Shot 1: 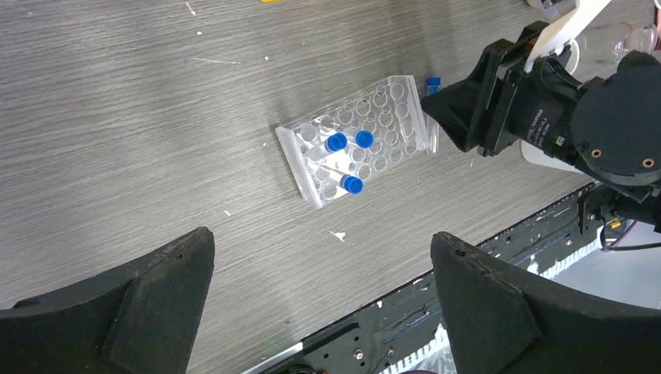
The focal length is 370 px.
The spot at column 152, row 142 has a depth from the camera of 28.4 cm.
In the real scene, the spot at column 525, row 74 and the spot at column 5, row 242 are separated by 39.6 cm, point to point.
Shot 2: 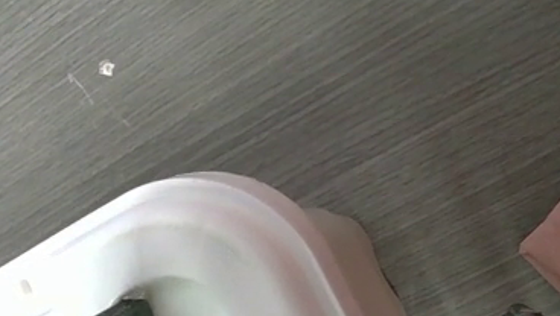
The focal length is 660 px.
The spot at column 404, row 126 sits 27.2 cm from the camera.
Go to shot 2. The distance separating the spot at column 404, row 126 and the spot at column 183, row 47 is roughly 10.3 cm.
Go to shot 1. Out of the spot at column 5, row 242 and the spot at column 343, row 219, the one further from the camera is the spot at column 343, row 219.
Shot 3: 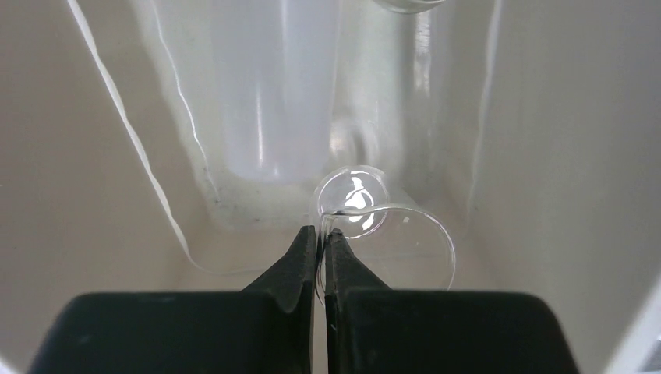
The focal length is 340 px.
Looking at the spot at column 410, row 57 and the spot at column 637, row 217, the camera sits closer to the spot at column 637, row 217.
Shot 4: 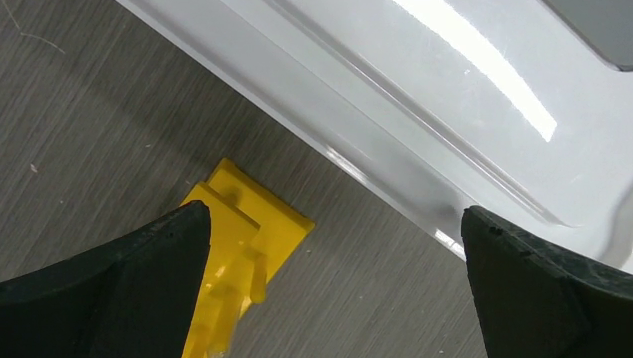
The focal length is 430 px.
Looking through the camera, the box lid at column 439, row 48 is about 15.8 cm away.
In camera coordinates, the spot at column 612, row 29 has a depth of 16.1 cm.
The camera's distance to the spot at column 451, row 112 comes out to 16.2 cm.
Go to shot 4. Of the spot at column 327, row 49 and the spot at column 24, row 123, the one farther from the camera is the spot at column 24, row 123.
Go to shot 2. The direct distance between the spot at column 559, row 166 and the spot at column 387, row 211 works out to 7.1 cm.
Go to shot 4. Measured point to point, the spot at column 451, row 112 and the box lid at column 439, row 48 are 2.5 cm apart.
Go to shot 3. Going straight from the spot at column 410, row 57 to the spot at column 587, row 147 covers 10.7 cm.
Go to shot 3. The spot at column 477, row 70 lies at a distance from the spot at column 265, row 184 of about 14.7 cm.
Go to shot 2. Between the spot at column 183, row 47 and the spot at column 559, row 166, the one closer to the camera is the spot at column 559, row 166.
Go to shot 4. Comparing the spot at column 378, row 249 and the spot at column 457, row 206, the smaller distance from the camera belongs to the spot at column 457, row 206.
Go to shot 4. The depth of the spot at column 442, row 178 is 16.4 cm.
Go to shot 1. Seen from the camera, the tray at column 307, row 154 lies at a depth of 31.5 cm.
